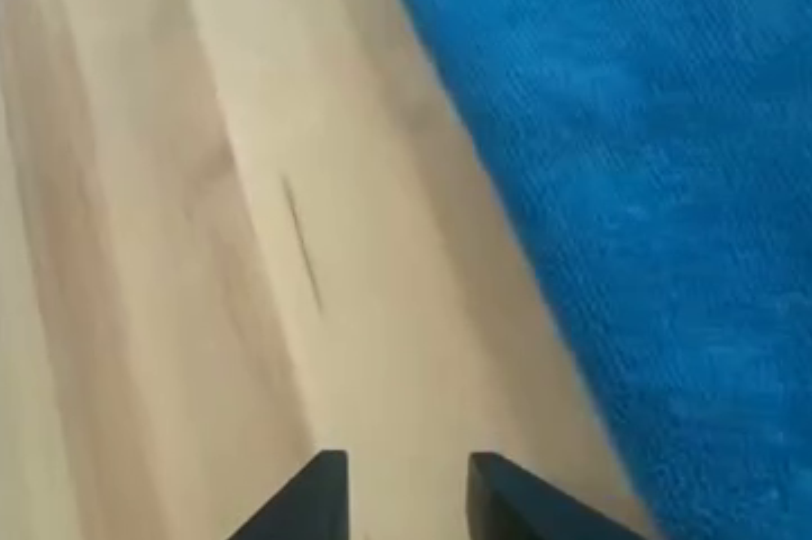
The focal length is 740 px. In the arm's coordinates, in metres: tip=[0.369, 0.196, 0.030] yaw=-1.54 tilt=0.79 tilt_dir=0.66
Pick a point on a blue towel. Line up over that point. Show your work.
Blue towel: at (777, 124)
Spot straight below the gripper: (507, 499)
Gap right in the picture ≈ 0.052 m
Gap up in the picture ≈ 0.063 m
Picture right, in the arm's axes = (cos(yaw), sin(yaw)) = (cos(-1.54), sin(-1.54)) = (0.031, -1.000)
Picture up, in the arm's axes = (-sin(yaw), cos(yaw)) = (1.000, 0.031)
Move = gap right × picture right + gap up × picture up = 0.052 × (0.031, -1.000) + 0.063 × (1.000, 0.031) = (0.065, -0.050) m
Goal = tip + move = (0.369, 0.196) + (0.065, -0.050) = (0.434, 0.146) m
Length of the move = √(0.065² + (-0.050)²) = 0.082 m
Lined up before the move (within 0.02 m)? 0.082 ≥ 0.02, so no
